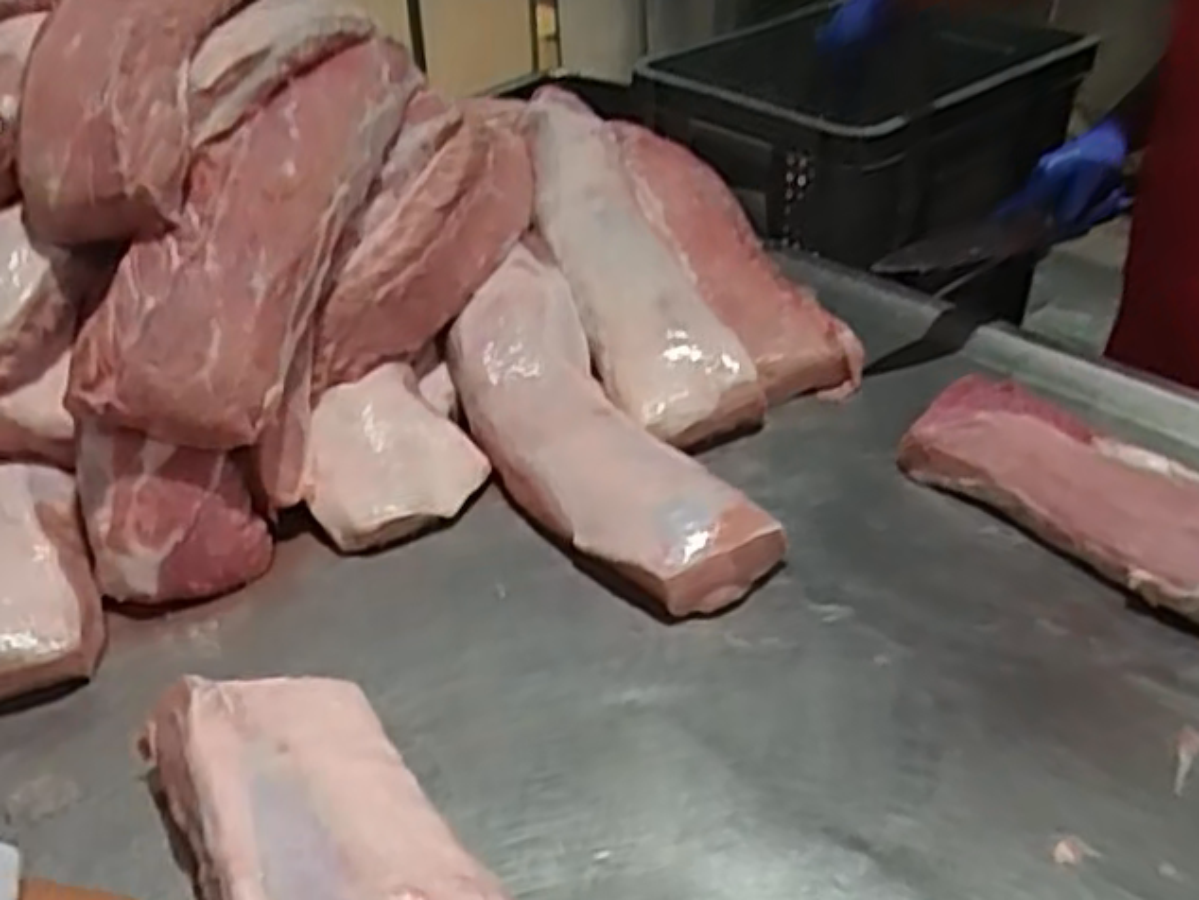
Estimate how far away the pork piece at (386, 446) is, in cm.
97.5
